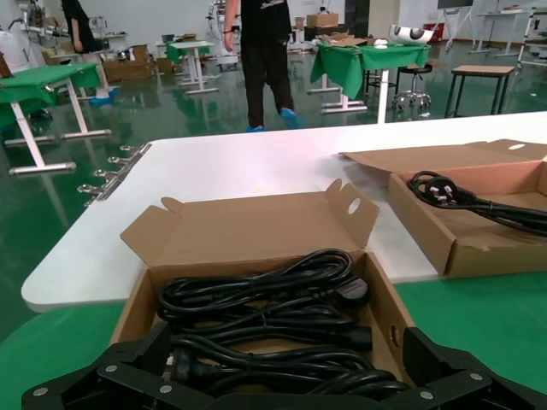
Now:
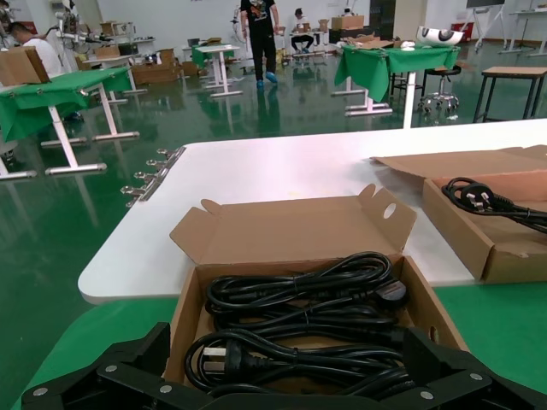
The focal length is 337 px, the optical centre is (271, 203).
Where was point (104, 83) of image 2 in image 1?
[72, 79]
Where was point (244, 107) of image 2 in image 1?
[220, 104]
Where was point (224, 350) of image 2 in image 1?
[172, 359]
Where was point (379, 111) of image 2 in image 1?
[355, 108]
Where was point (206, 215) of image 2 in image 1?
[166, 214]
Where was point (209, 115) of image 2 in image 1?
[185, 113]
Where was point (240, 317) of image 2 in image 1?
[195, 321]
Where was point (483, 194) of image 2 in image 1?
[446, 187]
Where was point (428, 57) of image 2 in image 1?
[400, 55]
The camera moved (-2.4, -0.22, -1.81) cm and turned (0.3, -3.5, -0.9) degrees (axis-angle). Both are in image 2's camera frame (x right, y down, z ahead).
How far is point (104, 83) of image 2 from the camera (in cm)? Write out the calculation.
Match in image 1: (72, 79)
Lens distortion: small
With the camera's turn undone = (72, 79) rotated by (-0.3, 3.5, 0.9) degrees = (101, 82)
Parallax in x = 101 - 104 = -3 px, too small to triangulate
Estimated depth ≈ 321.8 cm
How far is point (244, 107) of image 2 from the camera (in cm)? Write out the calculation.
Match in image 1: (220, 104)
Lens distortion: small
With the camera's turn undone = (220, 104) rotated by (-0.3, 3.5, 0.9) degrees = (242, 106)
Parallax in x = 242 - 244 = -2 px, too small to triangulate
Estimated depth ≈ 445.0 cm
